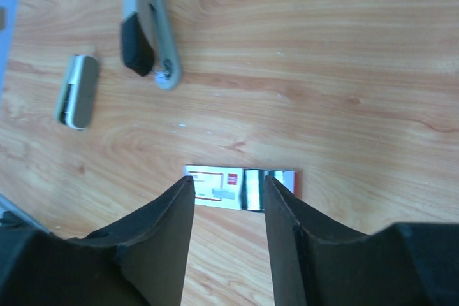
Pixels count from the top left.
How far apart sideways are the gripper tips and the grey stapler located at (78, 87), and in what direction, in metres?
Left by 0.203 metres.
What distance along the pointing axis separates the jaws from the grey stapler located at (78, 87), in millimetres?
About 227 millimetres.
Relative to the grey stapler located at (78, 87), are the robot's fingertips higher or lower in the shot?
Lower.
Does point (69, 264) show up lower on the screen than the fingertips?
Yes.
